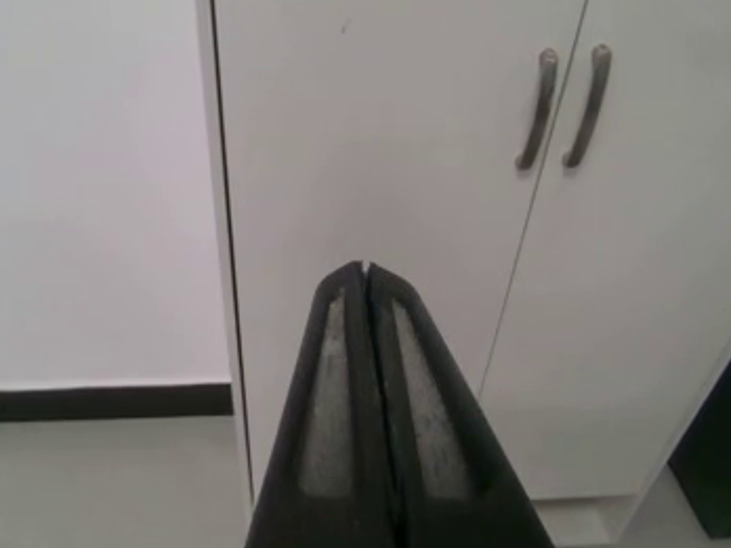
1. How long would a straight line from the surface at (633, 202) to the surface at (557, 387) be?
25.2 centimeters
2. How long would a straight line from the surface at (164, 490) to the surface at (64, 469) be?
17.5 centimeters
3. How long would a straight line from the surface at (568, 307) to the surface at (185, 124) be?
49.5 centimeters
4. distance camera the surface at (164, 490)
106.3 centimeters
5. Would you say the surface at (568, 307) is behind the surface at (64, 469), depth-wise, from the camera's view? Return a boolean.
false
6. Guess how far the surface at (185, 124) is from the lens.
84.0 centimeters
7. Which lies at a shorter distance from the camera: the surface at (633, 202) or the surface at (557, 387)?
the surface at (633, 202)
